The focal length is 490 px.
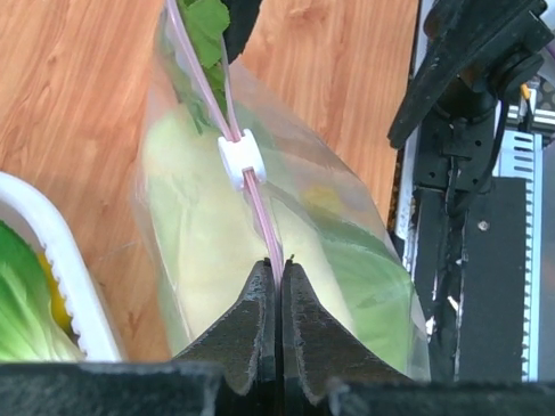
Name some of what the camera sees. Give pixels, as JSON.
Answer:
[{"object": "zipper", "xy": [258, 204]}]

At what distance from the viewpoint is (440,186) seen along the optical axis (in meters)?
0.453

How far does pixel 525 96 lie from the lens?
48.3 cm

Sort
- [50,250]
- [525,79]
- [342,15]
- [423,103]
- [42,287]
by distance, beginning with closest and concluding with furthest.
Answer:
1. [423,103]
2. [50,250]
3. [42,287]
4. [525,79]
5. [342,15]

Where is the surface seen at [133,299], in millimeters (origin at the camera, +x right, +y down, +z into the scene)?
(-126, 80, 434)

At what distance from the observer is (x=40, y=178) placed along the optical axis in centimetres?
47.7

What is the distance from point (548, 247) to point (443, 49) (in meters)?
0.369

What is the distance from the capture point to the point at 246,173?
0.133 meters

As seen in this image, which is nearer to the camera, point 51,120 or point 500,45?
point 500,45

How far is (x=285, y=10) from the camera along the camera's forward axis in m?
0.532

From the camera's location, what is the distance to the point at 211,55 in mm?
141

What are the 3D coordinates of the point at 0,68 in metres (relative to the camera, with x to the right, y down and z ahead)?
(-0.292, -0.146, 0.521)

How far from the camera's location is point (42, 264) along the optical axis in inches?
13.45

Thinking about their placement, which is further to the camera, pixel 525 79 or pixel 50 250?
pixel 525 79

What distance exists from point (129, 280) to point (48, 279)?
10.1 cm

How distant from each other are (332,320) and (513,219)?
1.315 feet

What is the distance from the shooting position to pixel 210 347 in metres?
0.084

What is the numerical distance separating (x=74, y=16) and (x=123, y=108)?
0.134 meters
